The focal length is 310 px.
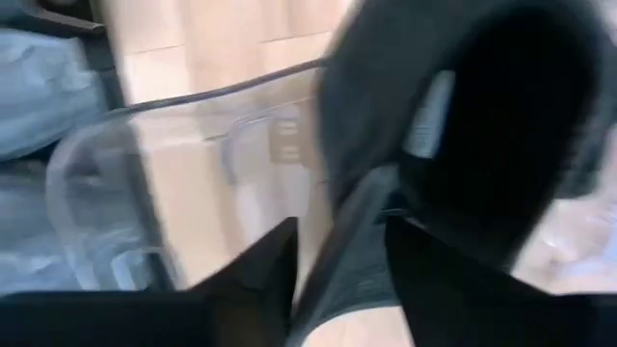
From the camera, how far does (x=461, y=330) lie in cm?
6.0

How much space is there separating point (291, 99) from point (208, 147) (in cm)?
6.2

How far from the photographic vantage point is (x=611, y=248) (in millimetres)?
186

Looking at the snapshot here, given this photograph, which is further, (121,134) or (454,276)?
(121,134)

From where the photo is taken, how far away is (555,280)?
195 mm

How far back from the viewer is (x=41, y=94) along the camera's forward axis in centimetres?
18.0

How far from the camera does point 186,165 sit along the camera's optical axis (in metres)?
0.201

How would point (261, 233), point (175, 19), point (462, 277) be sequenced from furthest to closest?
point (261, 233)
point (175, 19)
point (462, 277)

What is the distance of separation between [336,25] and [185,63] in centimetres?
9.2

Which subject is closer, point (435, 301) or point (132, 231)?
point (435, 301)

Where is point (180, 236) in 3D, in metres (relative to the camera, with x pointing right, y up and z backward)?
(-0.090, -0.043, -0.215)

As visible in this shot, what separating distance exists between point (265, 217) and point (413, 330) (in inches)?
5.38

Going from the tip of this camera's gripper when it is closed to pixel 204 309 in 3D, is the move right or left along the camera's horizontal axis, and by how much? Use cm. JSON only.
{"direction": "left", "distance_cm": 2.2}

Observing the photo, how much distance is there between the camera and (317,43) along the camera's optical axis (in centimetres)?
17.4

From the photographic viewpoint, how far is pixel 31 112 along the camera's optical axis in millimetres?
185

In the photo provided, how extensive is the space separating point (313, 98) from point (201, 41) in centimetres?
7.4

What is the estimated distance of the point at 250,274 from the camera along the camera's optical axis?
0.213 ft

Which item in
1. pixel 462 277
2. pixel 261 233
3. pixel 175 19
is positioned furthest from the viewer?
pixel 261 233

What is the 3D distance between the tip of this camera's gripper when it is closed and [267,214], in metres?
0.104

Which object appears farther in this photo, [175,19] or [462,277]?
[175,19]

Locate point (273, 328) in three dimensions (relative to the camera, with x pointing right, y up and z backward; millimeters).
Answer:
(-8, -33, -66)

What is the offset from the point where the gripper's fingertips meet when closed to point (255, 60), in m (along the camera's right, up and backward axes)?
(-0.042, 0.085, -0.070)

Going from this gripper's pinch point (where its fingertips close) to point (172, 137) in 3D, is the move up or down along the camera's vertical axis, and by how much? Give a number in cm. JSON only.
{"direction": "up", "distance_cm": 4.3}

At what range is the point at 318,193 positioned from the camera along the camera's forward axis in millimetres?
197

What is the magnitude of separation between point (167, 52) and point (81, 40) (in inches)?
1.79

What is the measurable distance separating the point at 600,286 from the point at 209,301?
25.6cm

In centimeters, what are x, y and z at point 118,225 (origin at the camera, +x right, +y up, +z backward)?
(-13.0, -3.4, -20.8)
